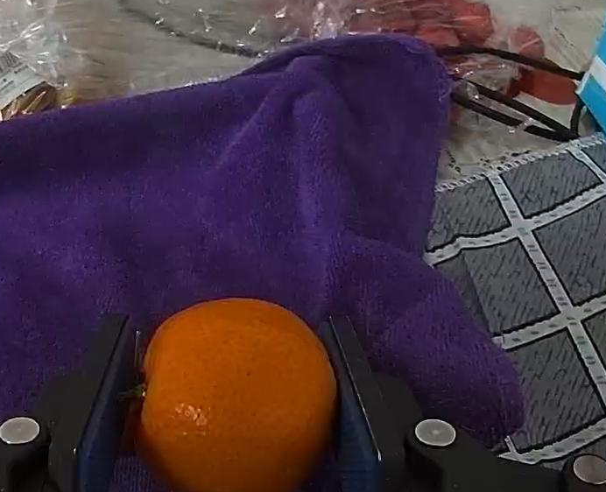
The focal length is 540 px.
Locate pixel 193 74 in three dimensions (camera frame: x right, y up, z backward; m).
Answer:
(-0.049, 0.078, -0.234)

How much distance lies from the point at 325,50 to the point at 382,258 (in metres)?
0.100

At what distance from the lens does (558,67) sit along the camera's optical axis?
240 millimetres

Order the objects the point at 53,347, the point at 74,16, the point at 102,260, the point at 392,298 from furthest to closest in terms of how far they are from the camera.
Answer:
the point at 74,16, the point at 102,260, the point at 53,347, the point at 392,298

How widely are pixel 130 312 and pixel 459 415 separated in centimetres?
10.6

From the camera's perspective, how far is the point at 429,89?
0.199 metres

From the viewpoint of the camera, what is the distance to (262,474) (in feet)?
0.281

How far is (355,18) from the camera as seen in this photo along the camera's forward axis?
0.229m

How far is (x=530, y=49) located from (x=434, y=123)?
0.090 metres

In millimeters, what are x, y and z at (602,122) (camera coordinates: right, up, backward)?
(131, 49, -203)

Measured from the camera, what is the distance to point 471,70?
0.228 m

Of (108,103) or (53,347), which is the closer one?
(53,347)

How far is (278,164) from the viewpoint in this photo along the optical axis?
18.2cm

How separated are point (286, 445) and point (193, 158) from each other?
0.136 meters

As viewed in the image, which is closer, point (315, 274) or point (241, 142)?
point (315, 274)

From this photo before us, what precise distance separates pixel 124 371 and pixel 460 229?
0.437 ft

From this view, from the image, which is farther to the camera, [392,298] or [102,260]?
[102,260]

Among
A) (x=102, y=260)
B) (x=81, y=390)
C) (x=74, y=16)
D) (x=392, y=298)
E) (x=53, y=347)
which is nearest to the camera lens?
(x=81, y=390)

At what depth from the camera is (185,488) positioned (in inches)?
3.43

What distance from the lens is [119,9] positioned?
0.689 ft

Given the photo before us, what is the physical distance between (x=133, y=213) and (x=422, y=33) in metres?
0.151

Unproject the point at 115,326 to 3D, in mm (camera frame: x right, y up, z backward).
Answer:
(-37, -17, -104)

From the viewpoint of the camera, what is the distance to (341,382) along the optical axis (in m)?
0.097
